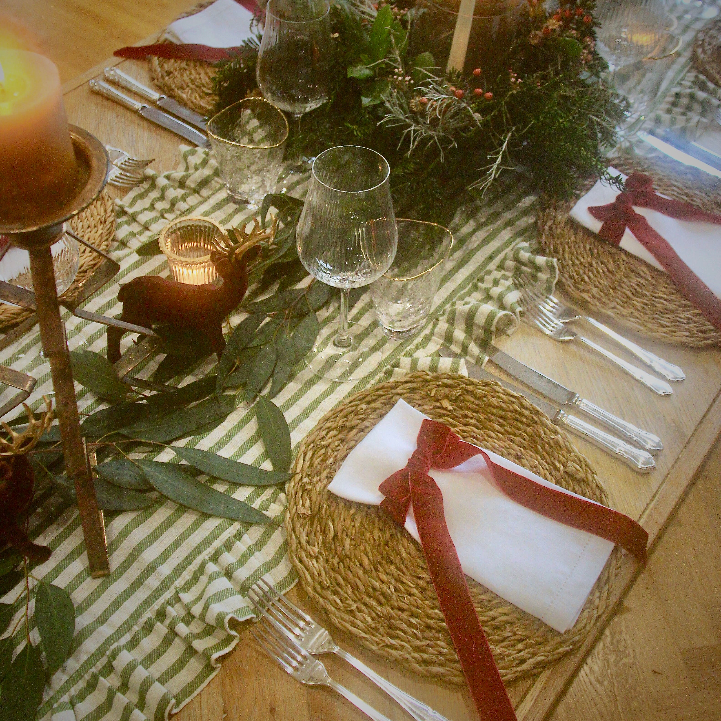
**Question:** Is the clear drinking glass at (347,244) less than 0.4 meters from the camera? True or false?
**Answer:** false

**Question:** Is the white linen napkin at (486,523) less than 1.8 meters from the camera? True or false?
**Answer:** true

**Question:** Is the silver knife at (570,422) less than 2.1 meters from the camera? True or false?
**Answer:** true

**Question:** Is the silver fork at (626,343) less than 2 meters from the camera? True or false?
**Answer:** true

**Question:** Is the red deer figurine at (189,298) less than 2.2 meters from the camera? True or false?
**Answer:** true

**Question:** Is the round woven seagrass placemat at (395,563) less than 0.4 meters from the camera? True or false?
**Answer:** false

